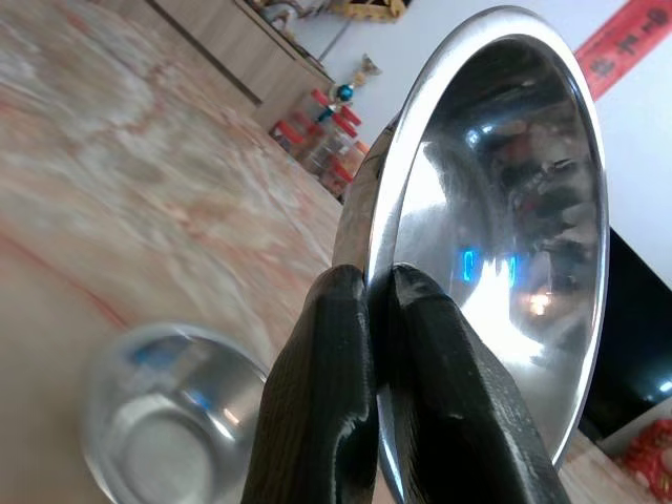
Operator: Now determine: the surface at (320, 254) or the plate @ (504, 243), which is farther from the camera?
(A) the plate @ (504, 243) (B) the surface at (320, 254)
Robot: B
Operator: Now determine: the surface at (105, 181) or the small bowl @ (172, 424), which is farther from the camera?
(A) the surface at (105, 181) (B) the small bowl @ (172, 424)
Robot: A
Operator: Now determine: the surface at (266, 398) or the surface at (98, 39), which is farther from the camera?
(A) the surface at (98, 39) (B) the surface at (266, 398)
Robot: A
